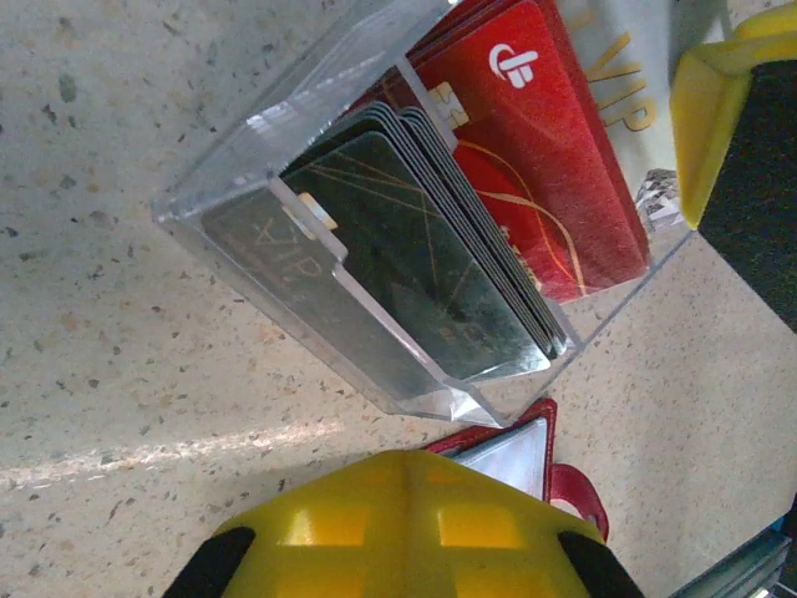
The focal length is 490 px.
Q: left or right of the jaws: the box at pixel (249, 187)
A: left
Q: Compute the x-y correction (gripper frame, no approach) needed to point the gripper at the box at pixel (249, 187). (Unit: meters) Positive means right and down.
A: [-0.031, -0.049]
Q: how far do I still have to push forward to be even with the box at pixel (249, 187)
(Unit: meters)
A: 0.026
